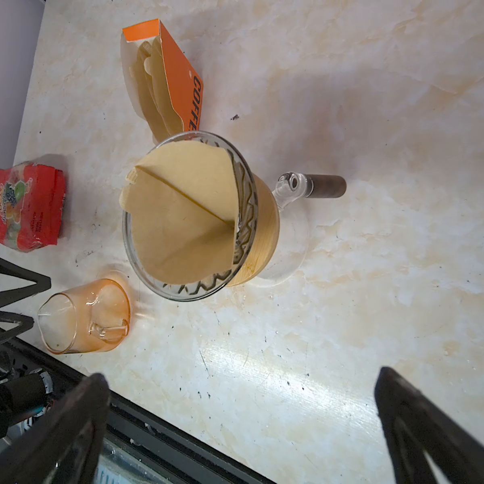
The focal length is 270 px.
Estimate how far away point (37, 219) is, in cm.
47.1
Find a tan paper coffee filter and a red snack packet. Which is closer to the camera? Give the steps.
Tan paper coffee filter: pixel (187, 214), depth: about 22.4 cm
Red snack packet: pixel (30, 210), depth: about 47.3 cm
Depths: 22.4 < 47.3
Closer: tan paper coffee filter
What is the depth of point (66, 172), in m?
0.522
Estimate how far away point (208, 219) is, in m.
0.239
